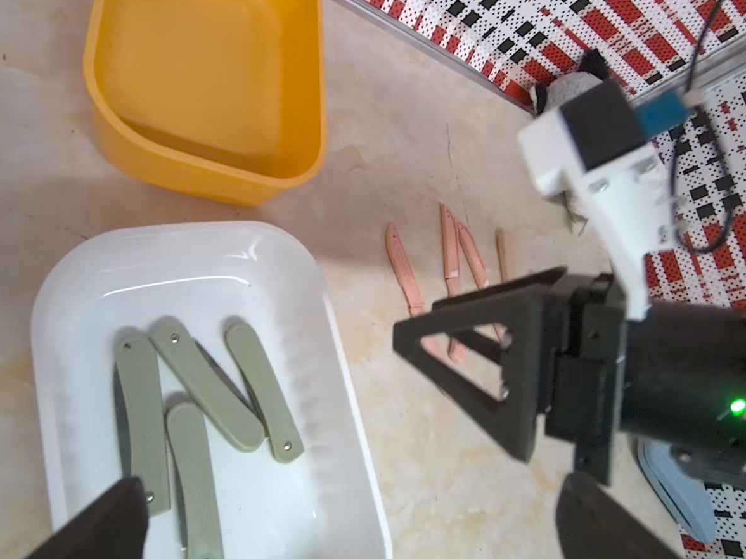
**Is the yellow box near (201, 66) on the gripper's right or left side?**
left

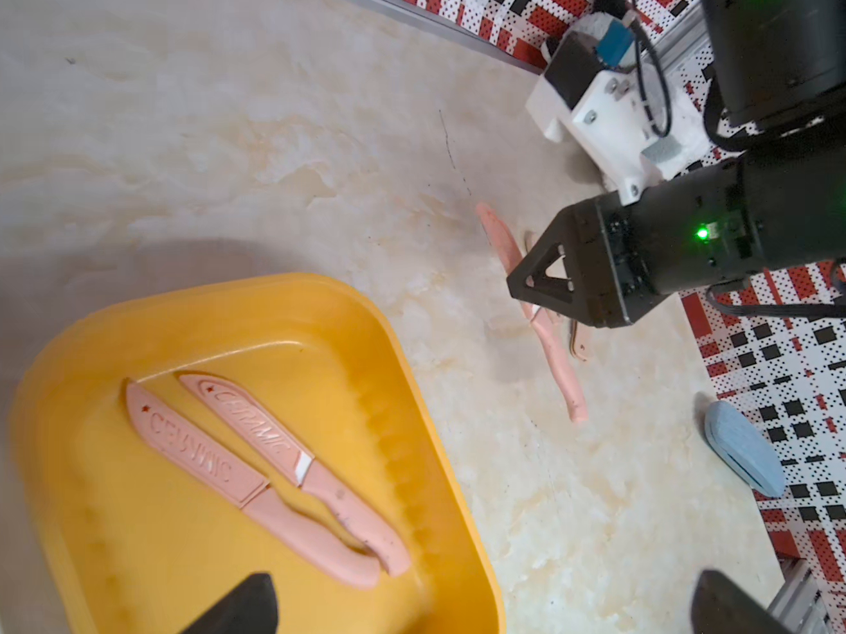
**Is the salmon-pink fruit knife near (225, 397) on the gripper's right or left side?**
left

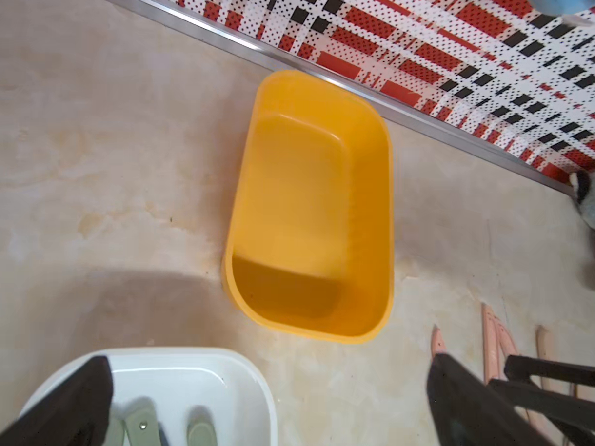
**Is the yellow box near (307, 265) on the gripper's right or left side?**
right

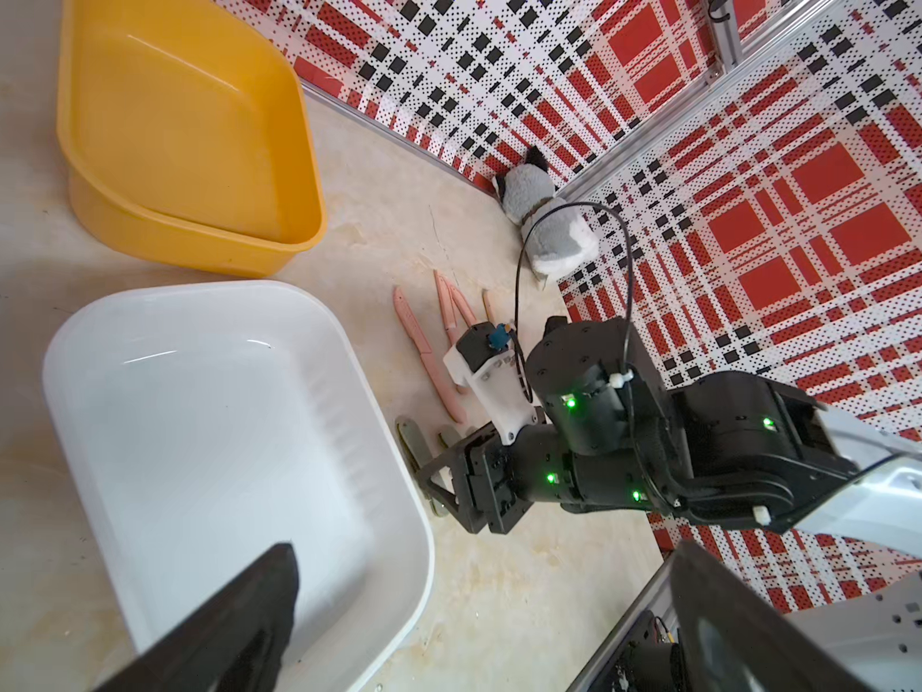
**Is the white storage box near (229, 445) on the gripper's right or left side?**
left

